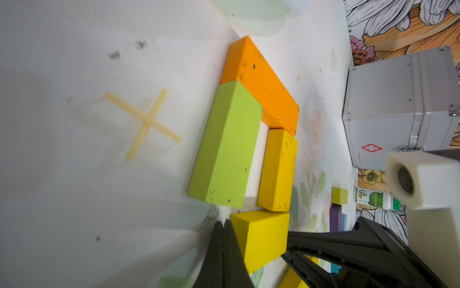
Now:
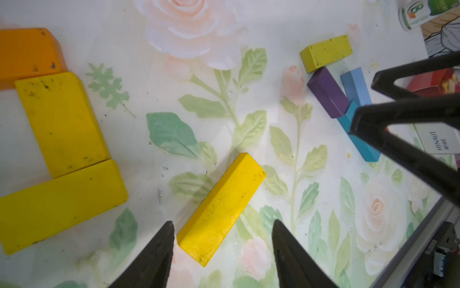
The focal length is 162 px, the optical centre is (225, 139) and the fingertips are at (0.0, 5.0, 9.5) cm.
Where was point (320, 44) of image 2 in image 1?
[343, 190]
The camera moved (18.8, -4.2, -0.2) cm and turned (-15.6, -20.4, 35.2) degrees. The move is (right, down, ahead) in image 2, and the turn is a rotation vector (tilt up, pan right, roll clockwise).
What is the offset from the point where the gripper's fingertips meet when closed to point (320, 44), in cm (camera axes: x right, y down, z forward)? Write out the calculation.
Match in image 1: (343, 190)
Lens distortion: small
With the camera's turn undone = (343, 190) rotated by (15.6, 20.4, -35.2) degrees = (469, 22)
Parallax in x = 469 - 320 = 149 px
Pixels from centre = 469 - 225 = 244 px
Depth = (focal length * move right - pixels from centre * move ahead) / parallax = (162 * 18.8 - 244 * (-0.2)) / 149 = (3045.6 - (-48.8)) / 149 = 3094.4 / 149 = 20.8 cm
Right of the camera ~ 12.4 cm
Down from the camera ~ -11.5 cm
From the fingertips = (right, down, depth) - fingertips = (12.4, -11.5, 20.8) - (0.0, 5.0, 9.5) = (12.4, -16.5, 11.3) cm
If I closed now, would that point be between the fingertips? no
